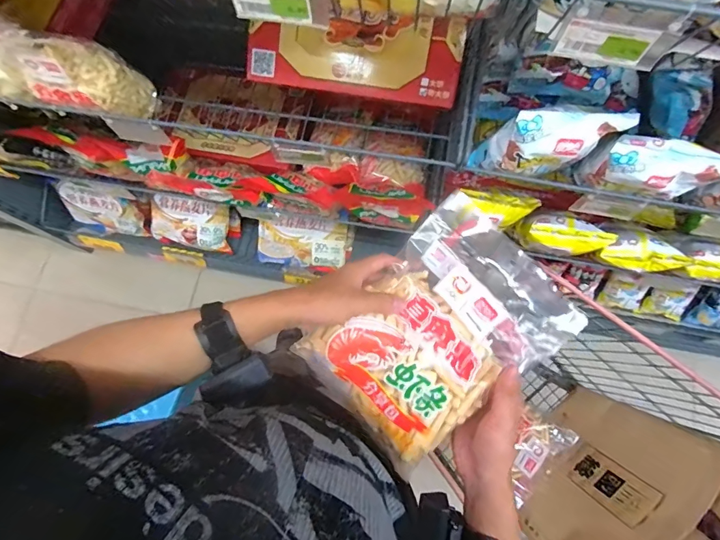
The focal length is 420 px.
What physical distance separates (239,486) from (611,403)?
0.915 meters

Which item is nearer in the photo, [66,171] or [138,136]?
[138,136]

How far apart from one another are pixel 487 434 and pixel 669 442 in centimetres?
58.7

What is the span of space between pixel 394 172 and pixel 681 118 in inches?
22.30

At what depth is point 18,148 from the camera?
0.938m

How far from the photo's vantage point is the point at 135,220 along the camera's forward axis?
134.9cm

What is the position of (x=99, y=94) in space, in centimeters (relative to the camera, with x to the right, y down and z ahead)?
(-43.3, -29.2, 69.2)

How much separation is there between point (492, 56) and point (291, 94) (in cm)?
53.2

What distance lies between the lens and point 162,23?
3.226 feet

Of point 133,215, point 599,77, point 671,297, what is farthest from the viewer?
point 133,215

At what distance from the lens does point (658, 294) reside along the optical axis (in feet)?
3.986

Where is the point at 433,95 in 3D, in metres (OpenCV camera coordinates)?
(0.130, -0.309, 0.737)

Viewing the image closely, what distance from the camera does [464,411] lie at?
0.424m

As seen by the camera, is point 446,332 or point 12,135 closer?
point 446,332

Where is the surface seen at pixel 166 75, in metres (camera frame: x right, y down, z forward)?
(-0.495, -0.500, 1.069)

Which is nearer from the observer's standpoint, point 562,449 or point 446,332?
point 446,332

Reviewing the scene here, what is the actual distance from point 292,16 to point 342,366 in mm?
370

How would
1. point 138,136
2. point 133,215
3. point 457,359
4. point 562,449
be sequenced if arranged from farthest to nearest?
point 133,215
point 562,449
point 138,136
point 457,359

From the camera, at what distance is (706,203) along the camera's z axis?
64.5cm

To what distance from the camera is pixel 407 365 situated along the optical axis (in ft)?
1.382

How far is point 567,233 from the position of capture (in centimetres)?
83.8

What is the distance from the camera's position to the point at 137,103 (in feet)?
2.491

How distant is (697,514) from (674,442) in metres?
0.134
